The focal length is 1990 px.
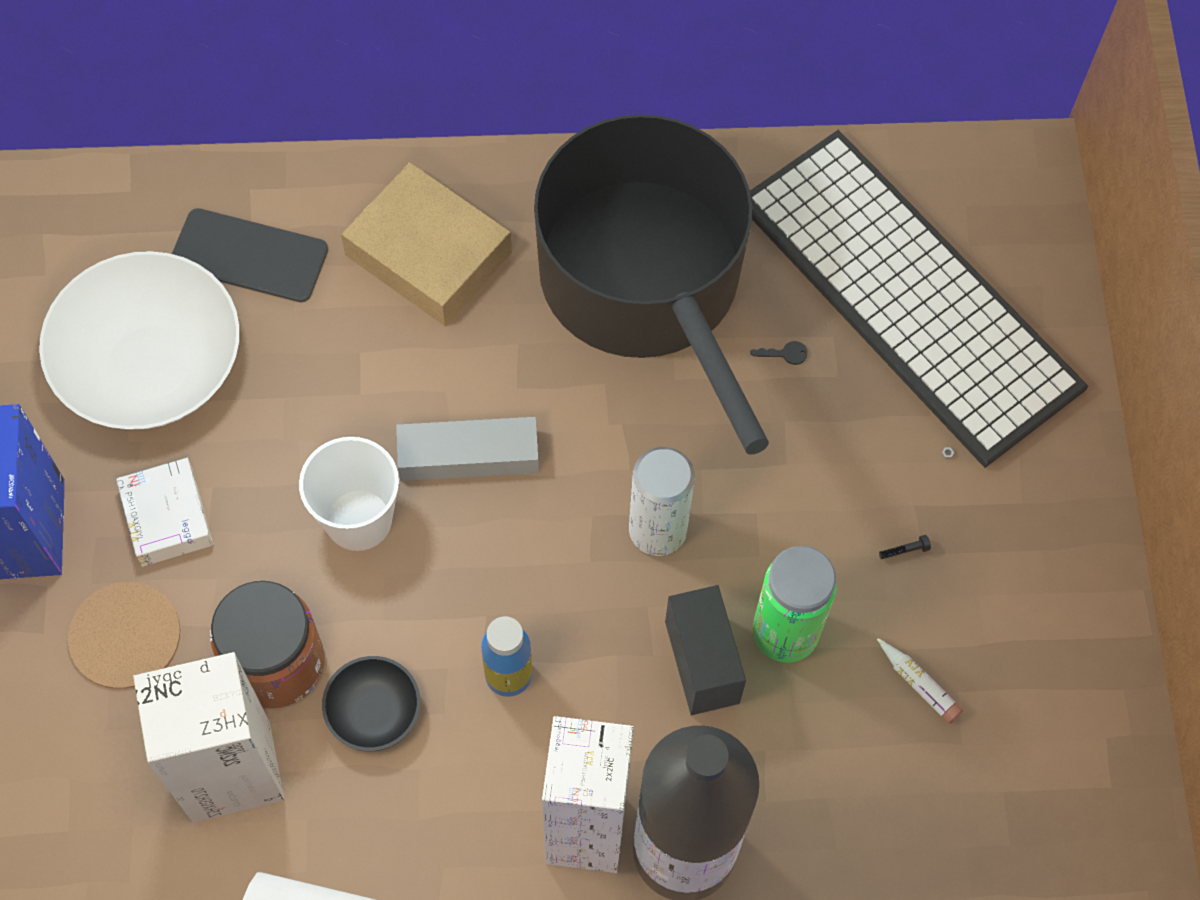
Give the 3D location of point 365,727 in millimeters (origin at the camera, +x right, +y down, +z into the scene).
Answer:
(-204, 242, 1738)

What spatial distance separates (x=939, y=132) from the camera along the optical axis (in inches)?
78.56

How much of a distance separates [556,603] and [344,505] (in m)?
0.215

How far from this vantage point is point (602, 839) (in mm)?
1583

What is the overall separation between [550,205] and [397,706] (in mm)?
500

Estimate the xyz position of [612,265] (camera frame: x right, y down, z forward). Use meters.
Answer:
(0.012, -0.178, 1.925)

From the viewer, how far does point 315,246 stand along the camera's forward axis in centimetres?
192.4

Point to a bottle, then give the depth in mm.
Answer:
(693, 811), 1454 mm

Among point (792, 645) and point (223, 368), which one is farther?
point (223, 368)

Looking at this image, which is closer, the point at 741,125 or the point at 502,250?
the point at 502,250

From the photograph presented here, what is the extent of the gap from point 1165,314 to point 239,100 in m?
1.602

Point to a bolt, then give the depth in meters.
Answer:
(907, 548), 1.804 meters

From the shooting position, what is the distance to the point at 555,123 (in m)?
2.900

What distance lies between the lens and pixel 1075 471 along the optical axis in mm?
1849

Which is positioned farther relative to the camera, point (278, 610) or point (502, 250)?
point (502, 250)

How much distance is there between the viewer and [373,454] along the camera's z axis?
1766mm

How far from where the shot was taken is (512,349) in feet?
6.207

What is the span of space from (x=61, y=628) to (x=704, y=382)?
62.8cm

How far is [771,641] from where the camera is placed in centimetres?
173.0
